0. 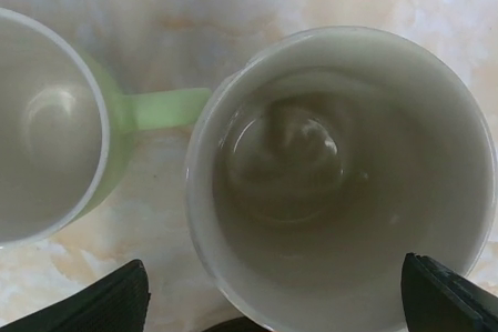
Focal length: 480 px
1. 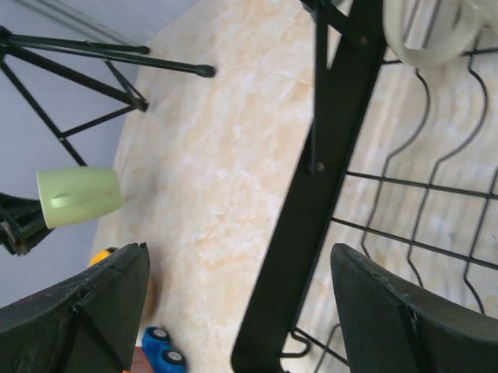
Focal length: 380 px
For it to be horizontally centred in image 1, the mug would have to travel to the right.
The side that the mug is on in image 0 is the right.
